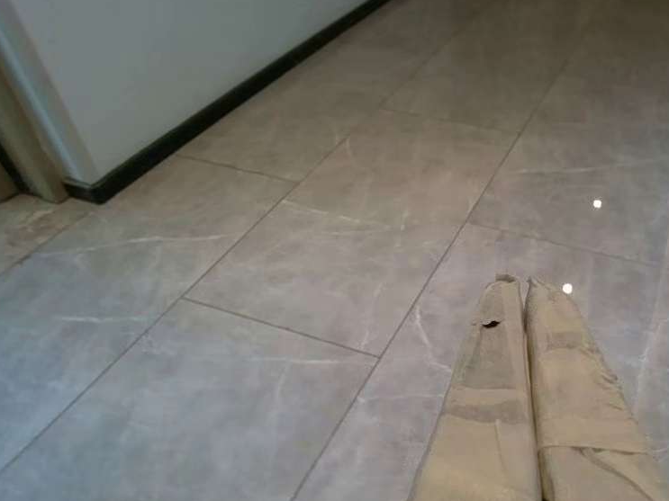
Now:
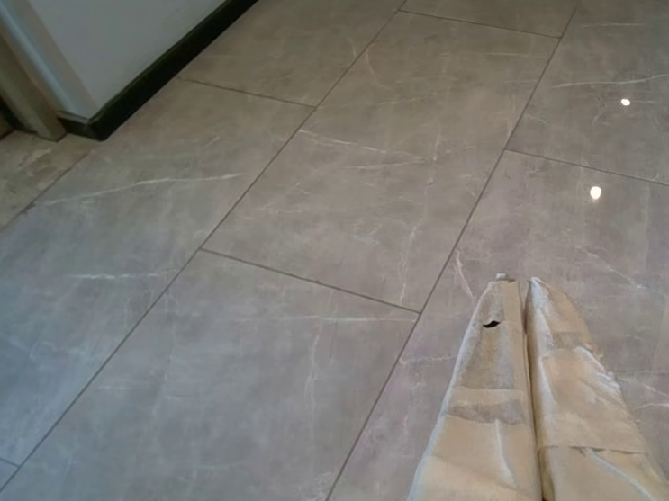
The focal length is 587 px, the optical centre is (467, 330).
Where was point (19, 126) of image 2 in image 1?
[25, 189]
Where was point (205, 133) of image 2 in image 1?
[196, 201]
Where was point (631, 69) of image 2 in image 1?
[581, 160]
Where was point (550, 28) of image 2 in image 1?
[511, 126]
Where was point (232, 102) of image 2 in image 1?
[223, 177]
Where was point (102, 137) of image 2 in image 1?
[101, 201]
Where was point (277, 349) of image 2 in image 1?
[245, 386]
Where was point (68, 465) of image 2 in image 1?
[33, 486]
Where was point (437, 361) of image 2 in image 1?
[392, 399]
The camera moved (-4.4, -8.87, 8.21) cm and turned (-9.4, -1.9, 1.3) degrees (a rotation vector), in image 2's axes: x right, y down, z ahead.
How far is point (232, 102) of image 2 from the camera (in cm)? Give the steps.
In image 1: (223, 177)
Lens distortion: small
With the camera's turn undone = (223, 177) rotated by (9.4, 1.9, -1.3) degrees = (228, 77)
Disparity in y = 77 − 102 = -25 px
Pixels from centre = 77 − 330 = -253 px
Depth = (focal length × move down − pixels from centre × move ahead) / disparity = (587 × (-8.87) − (-253) × 8.21) / (-25) = (-5206.69 − (-2077.13)) / (-25) = -3129.56 / (-25) = 125.2 cm
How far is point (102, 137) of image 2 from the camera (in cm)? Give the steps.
In image 1: (101, 201)
Lens distortion: small
With the camera's turn undone = (101, 201) rotated by (9.4, 1.9, -1.3) degrees = (106, 108)
Disparity in y = 108 − 137 = -29 px
Pixels from centre = 108 − 330 = -222 px
Depth = (focal length × move down − pixels from centre × move ahead) / disparity = (587 × (-8.87) − (-222) × 8.21) / (-29) = (-5206.69 − (-1822.62)) / (-29) = -3384.07 / (-29) = 116.7 cm
